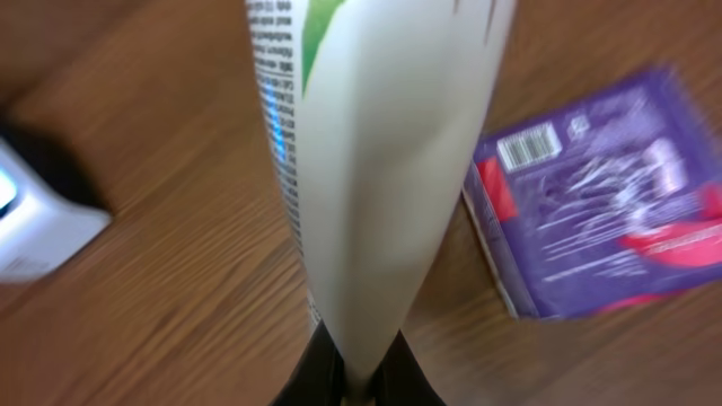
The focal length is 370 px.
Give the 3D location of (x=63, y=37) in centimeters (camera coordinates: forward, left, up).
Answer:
(32.7, 26.5, 14.8)

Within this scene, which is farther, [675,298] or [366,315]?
[675,298]

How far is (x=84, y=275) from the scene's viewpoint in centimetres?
32.4

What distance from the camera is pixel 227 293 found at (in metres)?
0.302

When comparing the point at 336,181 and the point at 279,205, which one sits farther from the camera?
the point at 279,205

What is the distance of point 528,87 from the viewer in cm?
27.8

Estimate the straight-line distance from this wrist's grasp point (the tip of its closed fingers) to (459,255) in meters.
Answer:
0.196

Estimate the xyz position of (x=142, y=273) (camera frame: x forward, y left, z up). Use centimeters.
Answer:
(31.5, 18.6, -6.3)

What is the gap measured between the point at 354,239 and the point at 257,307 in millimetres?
262

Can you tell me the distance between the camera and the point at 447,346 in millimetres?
271

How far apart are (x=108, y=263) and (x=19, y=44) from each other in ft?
0.666

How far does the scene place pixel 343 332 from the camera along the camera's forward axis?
0.068 m

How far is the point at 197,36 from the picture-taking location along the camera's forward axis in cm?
32.5

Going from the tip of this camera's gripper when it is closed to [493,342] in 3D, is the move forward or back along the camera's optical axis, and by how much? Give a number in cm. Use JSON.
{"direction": "forward", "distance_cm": 17.1}

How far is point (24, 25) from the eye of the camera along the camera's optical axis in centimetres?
30.2

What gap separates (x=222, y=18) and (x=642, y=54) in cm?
33.8

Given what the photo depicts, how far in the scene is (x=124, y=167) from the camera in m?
0.326

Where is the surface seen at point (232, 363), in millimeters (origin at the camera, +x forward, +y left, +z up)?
(296, 101, -132)

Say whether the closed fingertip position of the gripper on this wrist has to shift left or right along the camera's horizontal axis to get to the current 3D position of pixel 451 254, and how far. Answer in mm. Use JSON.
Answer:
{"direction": "right", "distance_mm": 71}

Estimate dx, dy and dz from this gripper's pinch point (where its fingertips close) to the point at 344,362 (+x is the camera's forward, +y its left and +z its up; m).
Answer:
(-0.022, 0.002, 0.003)

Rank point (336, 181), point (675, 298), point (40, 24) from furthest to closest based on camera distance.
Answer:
point (40, 24) → point (675, 298) → point (336, 181)

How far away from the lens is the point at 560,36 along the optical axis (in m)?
0.277

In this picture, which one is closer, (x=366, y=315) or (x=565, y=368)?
(x=366, y=315)

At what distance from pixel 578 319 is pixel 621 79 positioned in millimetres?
178

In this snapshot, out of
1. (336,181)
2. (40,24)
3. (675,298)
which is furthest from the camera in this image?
(40,24)

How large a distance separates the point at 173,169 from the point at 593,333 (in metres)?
0.355

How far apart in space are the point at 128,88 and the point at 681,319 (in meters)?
0.476
